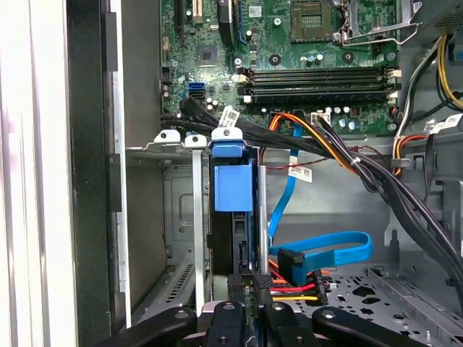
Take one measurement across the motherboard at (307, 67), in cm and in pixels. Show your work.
Physical span ≈ 23.9 cm
Edge pixels: (162, 67), (398, 67)
Span in pixels = 398 - 162 = 236 px
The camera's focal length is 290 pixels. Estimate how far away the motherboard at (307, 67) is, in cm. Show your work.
Distance = focal length · physical span / span in pixels = 290 · 23.9 / 236 = 29.4 cm
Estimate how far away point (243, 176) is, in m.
0.16
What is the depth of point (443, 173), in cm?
23.1
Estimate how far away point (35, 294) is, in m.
0.34
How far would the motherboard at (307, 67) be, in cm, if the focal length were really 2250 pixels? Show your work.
Distance = focal length · physical span / span in pixels = 2250 · 23.9 / 236 = 227.9 cm
